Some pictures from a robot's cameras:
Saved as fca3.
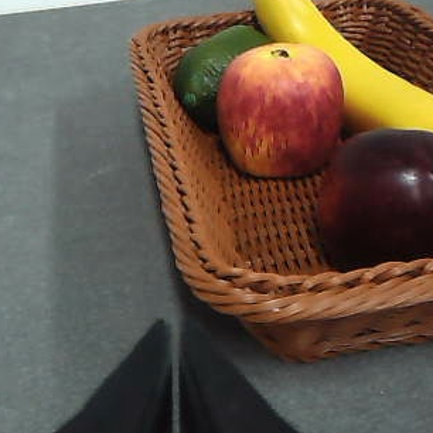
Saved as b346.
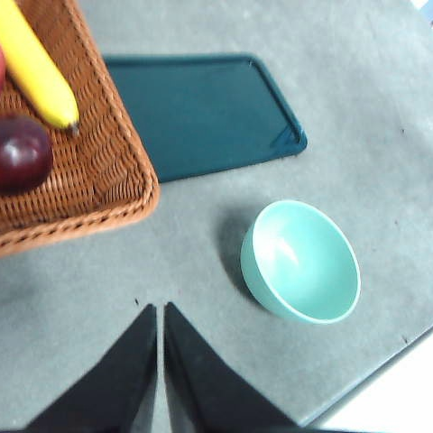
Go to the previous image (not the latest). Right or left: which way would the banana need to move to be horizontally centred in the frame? Left.
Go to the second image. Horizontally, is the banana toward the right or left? Left.
